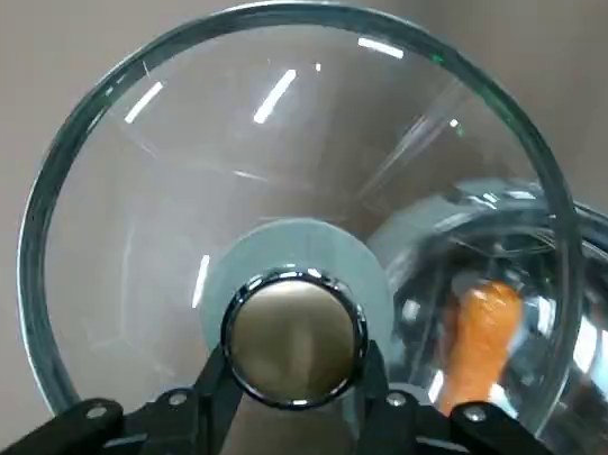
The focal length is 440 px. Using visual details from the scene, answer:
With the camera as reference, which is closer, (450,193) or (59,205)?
(59,205)

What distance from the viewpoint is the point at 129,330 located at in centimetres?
25.0

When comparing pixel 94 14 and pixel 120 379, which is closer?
pixel 120 379

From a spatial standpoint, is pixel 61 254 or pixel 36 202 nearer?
pixel 36 202

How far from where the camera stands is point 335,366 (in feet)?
0.44

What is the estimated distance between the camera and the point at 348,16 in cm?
17.8

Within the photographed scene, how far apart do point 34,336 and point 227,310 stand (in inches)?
4.27

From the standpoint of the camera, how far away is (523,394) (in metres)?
0.20

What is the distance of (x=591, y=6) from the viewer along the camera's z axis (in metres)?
0.37

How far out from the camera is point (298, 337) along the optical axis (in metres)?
0.13

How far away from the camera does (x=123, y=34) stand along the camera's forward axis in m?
0.42

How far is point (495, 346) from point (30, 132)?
466 mm

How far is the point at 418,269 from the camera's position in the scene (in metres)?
0.29

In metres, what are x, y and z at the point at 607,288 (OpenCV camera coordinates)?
(0.226, 0.045, 0.313)

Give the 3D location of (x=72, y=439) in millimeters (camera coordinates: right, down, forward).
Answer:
(-49, 45, 94)

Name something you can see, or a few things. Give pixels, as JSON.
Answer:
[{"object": "glass lid", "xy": [132, 203]}]

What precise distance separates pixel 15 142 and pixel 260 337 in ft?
1.41

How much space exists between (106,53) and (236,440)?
0.40 meters
